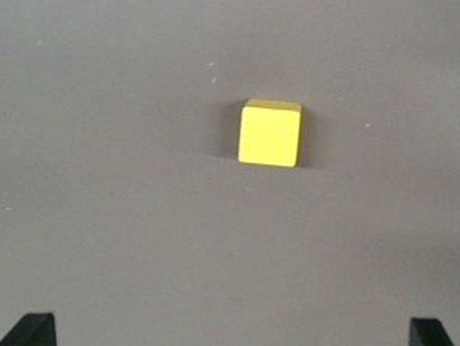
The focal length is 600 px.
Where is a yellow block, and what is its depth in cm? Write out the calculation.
Pixel: (268, 123)
Opposite edges: (267, 163), (272, 101)
Apparent span = √((272 − 267)² + (163 − 101)²) = 62 px
Actual span ≈ 5.4 cm
Distance from the camera = focal length × actual span ÷ apparent span = 600 × 5.4 ÷ 62 = 52.3 cm
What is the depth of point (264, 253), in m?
0.585
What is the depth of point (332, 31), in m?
0.543
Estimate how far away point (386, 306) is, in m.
0.586
